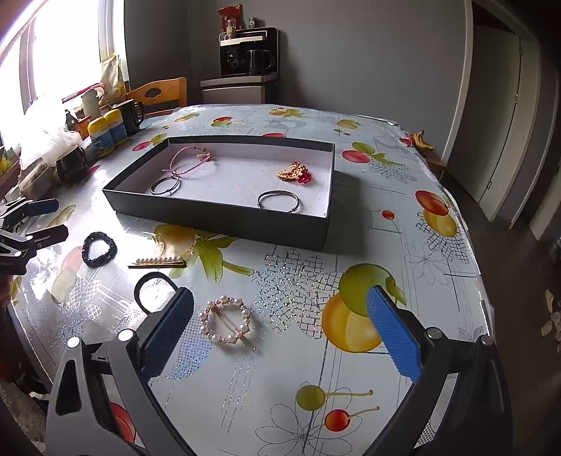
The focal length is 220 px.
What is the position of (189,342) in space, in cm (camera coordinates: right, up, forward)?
(-6.6, -8.4, 13.7)

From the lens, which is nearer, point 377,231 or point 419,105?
point 377,231

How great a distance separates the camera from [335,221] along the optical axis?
0.755ft

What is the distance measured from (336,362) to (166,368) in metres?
0.123

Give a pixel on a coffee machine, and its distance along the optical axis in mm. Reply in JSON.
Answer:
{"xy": [249, 52], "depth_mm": 984}

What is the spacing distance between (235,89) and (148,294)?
3.892 feet

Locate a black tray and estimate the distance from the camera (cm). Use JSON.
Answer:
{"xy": [224, 224], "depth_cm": 20.5}

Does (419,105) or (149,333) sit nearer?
(149,333)

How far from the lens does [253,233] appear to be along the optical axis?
0.669 ft

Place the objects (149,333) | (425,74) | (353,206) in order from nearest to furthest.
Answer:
(149,333)
(353,206)
(425,74)

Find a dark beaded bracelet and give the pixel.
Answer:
[99,248]

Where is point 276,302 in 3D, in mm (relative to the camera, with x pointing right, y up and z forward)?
(-1, -57, 164)

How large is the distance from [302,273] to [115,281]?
0.189 meters

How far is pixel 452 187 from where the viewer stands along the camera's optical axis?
65.42 inches

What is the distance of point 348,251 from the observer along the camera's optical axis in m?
0.200

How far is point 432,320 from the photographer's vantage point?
0.140 m

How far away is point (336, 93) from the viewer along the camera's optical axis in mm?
1180

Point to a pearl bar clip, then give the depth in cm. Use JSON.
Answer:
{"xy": [157, 263], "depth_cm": 18.6}

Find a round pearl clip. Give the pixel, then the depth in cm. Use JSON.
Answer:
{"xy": [226, 324], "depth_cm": 14.9}

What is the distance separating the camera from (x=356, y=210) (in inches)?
9.59

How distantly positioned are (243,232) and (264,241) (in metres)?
0.021

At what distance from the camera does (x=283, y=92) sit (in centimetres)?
126.2
